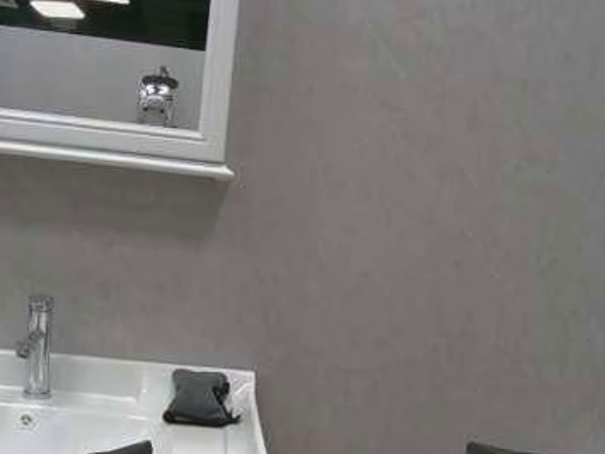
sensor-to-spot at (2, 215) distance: 1.22 m
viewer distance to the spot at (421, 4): 1.29 m
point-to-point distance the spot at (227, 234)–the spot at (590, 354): 0.78 m
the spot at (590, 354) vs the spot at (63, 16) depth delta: 0.20 m
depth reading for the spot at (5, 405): 1.12 m
